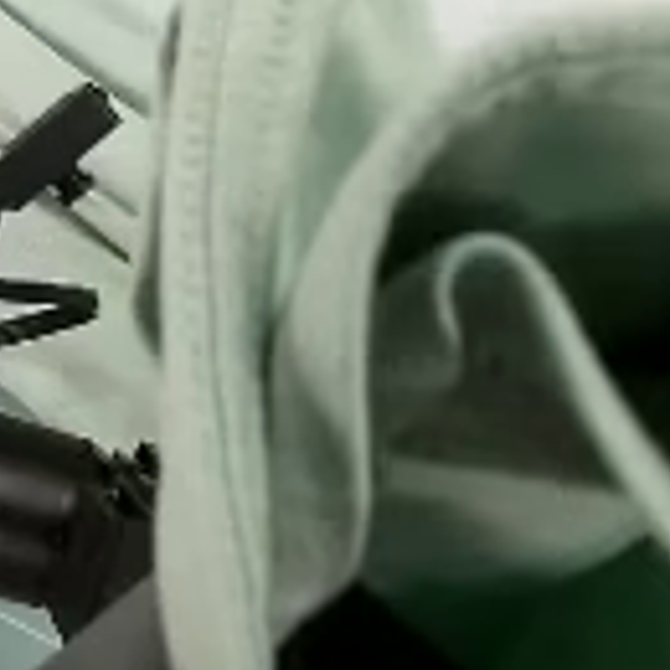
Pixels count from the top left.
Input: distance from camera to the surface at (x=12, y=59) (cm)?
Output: 49.5 centimeters
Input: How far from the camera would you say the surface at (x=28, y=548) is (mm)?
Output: 350 millimeters
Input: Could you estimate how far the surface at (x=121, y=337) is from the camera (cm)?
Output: 46.8 centimeters
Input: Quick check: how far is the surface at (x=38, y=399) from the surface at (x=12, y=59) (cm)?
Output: 14.8 centimeters
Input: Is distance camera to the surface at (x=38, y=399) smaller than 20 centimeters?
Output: no
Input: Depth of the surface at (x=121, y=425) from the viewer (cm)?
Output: 45.7 centimeters
